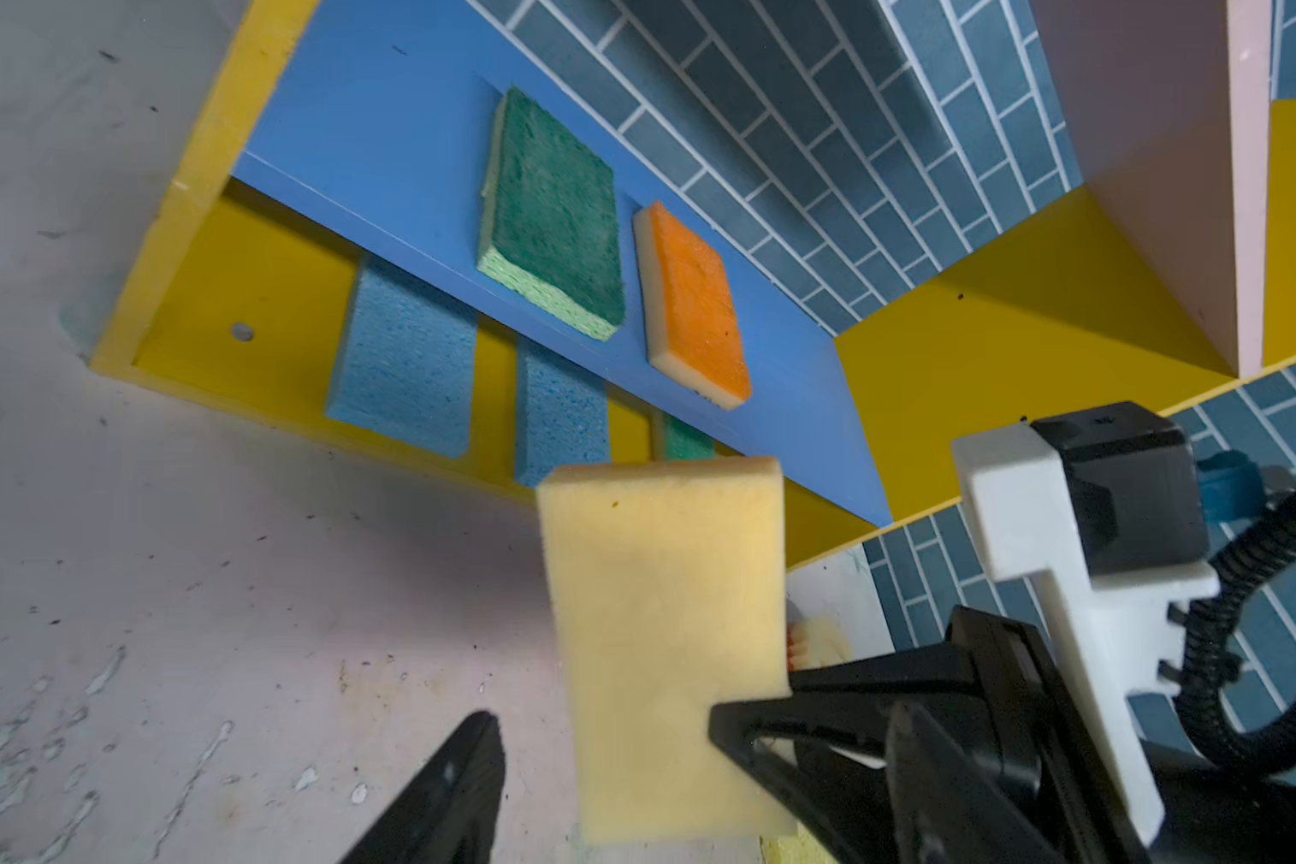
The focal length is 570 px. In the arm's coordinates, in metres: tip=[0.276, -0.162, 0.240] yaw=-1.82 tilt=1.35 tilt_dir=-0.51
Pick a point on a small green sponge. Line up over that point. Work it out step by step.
Small green sponge: pixel (549, 245)
Spot straight below the gripper: below the picture
Error right in the picture ≈ -0.010 m
Error up in the picture ≈ 0.194 m
Picture right, in the arm's axes = (cos(yaw), sin(yaw)) = (cos(-1.82), sin(-1.82)) = (-0.247, -0.969)
Picture up, in the arm's axes = (-sin(yaw), cos(yaw)) = (0.969, -0.247)
Move = error right × picture right + error up × picture up = -0.010 × (-0.247, -0.969) + 0.194 × (0.969, -0.247) = (0.190, -0.038) m
Goal = tip + move = (0.276, -0.162) + (0.190, -0.038) = (0.466, -0.200) m
Length of the move = √(0.190² + (-0.038)²) = 0.194 m
Lined up already (within 0.02 m)? 0.194 ≥ 0.02, so no
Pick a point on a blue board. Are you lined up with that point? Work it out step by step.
Blue board: pixel (366, 149)
Spot straight below the gripper: below the picture
Error right in the picture ≈ -0.083 m
Error up in the picture ≈ 0.193 m
Picture right, in the arm's axes = (cos(yaw), sin(yaw)) = (cos(-1.82), sin(-1.82)) = (-0.247, -0.969)
Picture up, in the arm's axes = (-sin(yaw), cos(yaw)) = (0.969, -0.247)
Move = error right × picture right + error up × picture up = -0.083 × (-0.247, -0.969) + 0.193 × (0.969, -0.247) = (0.208, 0.033) m
Goal = tip + move = (0.276, -0.162) + (0.208, 0.033) = (0.484, -0.129) m
Length of the move = √(0.208² + 0.033²) = 0.211 m
Lined up (within 0.02 m)? 0.211 ≥ 0.02, so no
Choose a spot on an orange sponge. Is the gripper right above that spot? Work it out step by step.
Orange sponge: pixel (697, 352)
Spot straight below the gripper: below the picture
Error right in the picture ≈ 0.089 m
Error up in the picture ≈ 0.208 m
Picture right, in the arm's axes = (cos(yaw), sin(yaw)) = (cos(-1.82), sin(-1.82)) = (-0.247, -0.969)
Picture up, in the arm's axes = (-sin(yaw), cos(yaw)) = (0.969, -0.247)
Move = error right × picture right + error up × picture up = 0.089 × (-0.247, -0.969) + 0.208 × (0.969, -0.247) = (0.180, -0.138) m
Goal = tip + move = (0.276, -0.162) + (0.180, -0.138) = (0.456, -0.300) m
Length of the move = √(0.180² + (-0.138)²) = 0.227 m
Lined up (within 0.02 m)? 0.227 ≥ 0.02, so no
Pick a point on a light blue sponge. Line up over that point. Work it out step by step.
Light blue sponge: pixel (400, 384)
Spot straight below the gripper: below the picture
Error right in the picture ≈ -0.007 m
Error up in the picture ≈ 0.206 m
Picture right, in the arm's axes = (cos(yaw), sin(yaw)) = (cos(-1.82), sin(-1.82)) = (-0.247, -0.969)
Picture up, in the arm's axes = (-sin(yaw), cos(yaw)) = (0.969, -0.247)
Move = error right × picture right + error up × picture up = -0.007 × (-0.247, -0.969) + 0.206 × (0.969, -0.247) = (0.201, -0.044) m
Goal = tip + move = (0.276, -0.162) + (0.201, -0.044) = (0.477, -0.206) m
Length of the move = √(0.201² + (-0.044)²) = 0.206 m
Lined up already (within 0.02 m)? 0.206 ≥ 0.02, so no
